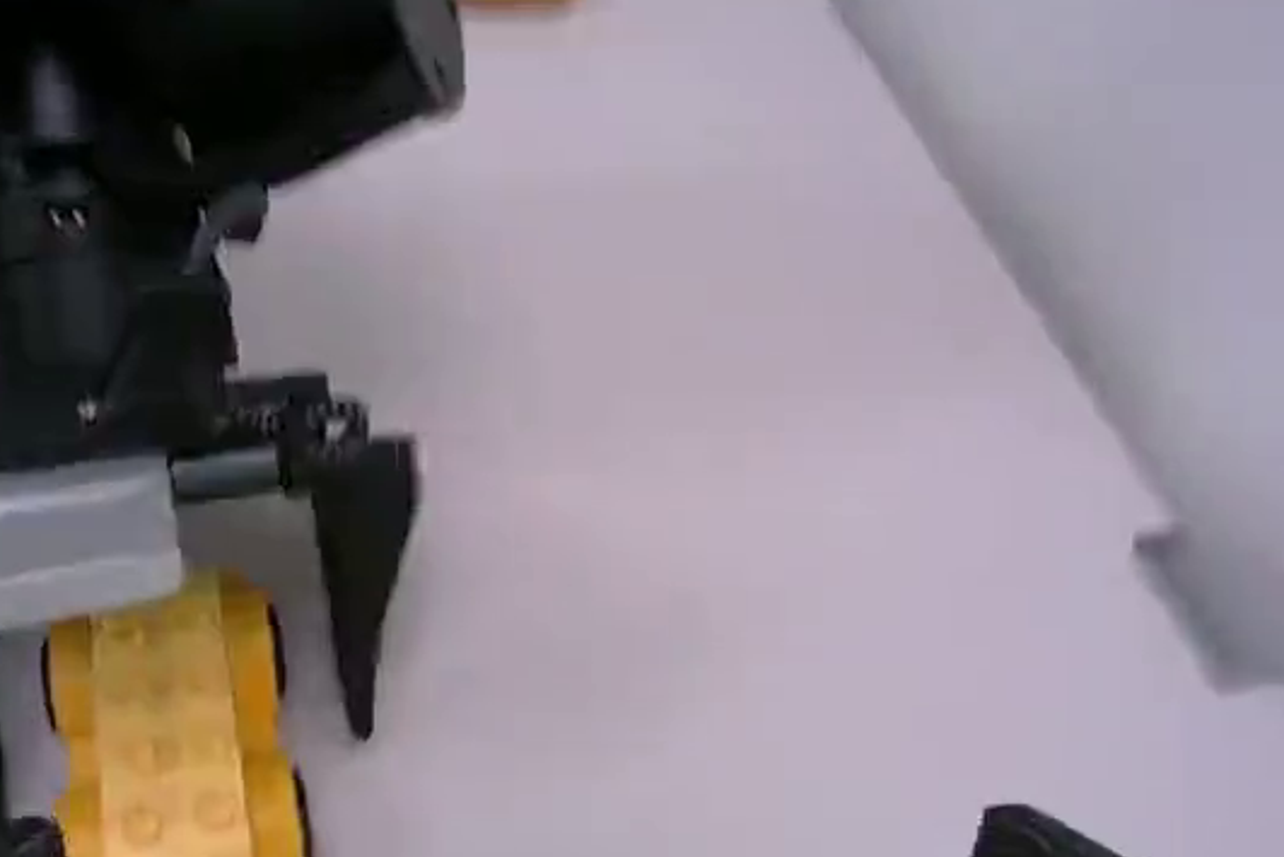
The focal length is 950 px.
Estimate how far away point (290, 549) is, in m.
0.302
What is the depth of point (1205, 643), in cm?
36.3
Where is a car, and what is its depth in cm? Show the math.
Pixel: (167, 778)
Edge pixels: (68, 781), (284, 744)
Apparent size = √((284 − 68)² + (781 − 744)²) = 219 px
Real size ≈ 5.4 cm
Depth = focal length × real size / apparent size = 950 × 5.4 / 219 = 23.4 cm
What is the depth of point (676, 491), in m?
0.345
